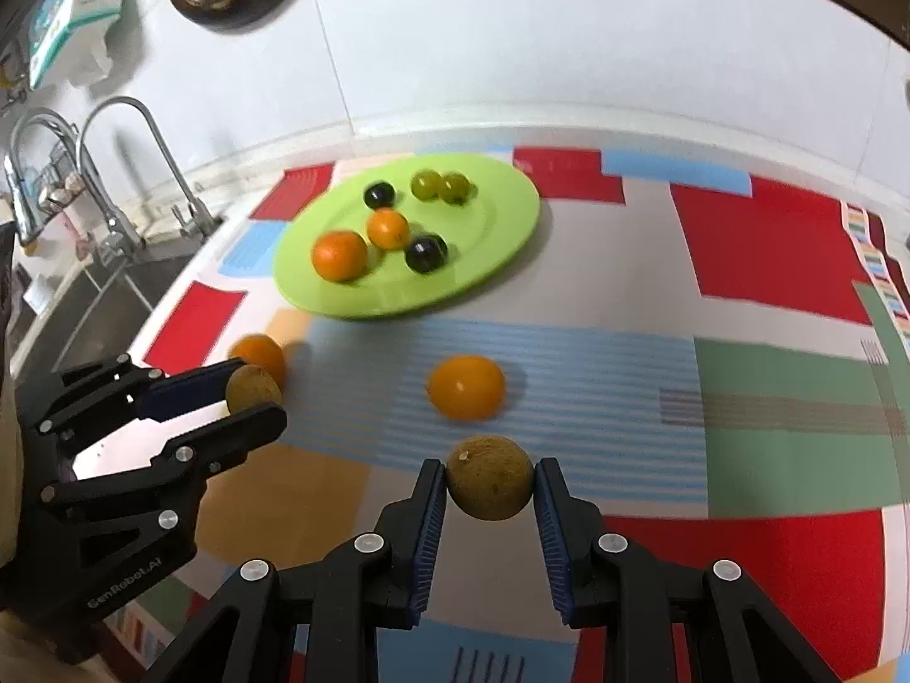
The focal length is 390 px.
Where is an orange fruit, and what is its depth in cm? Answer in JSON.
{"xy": [464, 388], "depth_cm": 17.8}
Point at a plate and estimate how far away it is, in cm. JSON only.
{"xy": [485, 232], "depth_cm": 27.3}
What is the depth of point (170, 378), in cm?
12.3
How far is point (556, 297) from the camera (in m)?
0.240
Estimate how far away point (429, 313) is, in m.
0.242
